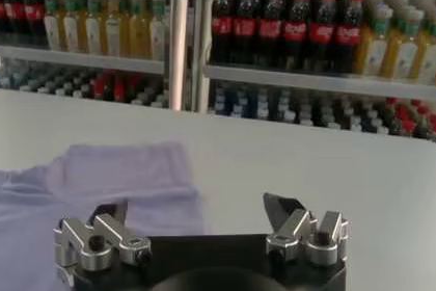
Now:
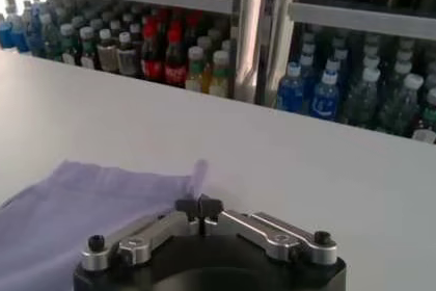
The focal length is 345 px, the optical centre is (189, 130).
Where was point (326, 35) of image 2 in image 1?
[232, 90]
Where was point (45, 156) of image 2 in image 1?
[74, 136]
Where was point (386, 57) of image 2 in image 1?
[272, 102]
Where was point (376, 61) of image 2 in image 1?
[265, 104]
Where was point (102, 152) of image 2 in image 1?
[106, 133]
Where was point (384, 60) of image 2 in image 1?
[271, 104]
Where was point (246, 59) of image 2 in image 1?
[176, 103]
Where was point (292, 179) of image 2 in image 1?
[206, 137]
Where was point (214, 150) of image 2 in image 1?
[166, 129]
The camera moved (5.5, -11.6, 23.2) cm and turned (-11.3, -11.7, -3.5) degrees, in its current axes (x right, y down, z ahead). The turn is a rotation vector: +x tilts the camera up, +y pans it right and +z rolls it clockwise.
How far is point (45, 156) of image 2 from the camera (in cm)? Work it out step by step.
In image 1: (74, 136)
Lens distortion: small
Without the rotation = (74, 136) rotated by (11.3, 11.7, 3.5) degrees = (149, 64)
Shift in x = 149 − 45 = 104 px
Pixels from centre = 149 − 189 = -40 px
Depth = (focal length × move right − pixels from centre × move ahead) / shift = (345 × 5.5 − (-40) × 23.2) / 104 = (1897.5 − (-928)) / 104 = 2825.5 / 104 = 27.2 cm
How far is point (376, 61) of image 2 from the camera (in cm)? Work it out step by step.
In image 1: (265, 104)
Lens distortion: small
Without the rotation = (265, 104) rotated by (11.3, 11.7, 3.5) degrees = (352, 37)
Shift in x = 352 − 376 = -24 px
Pixels from centre = 352 − 189 = 163 px
Depth = (focal length × move right − pixels from centre × move ahead) / shift = (345 × 5.5 − 163 × 23.2) / (-24) = (1897.5 − 3781.6) / (-24) = -1884.1 / (-24) = 78.5 cm
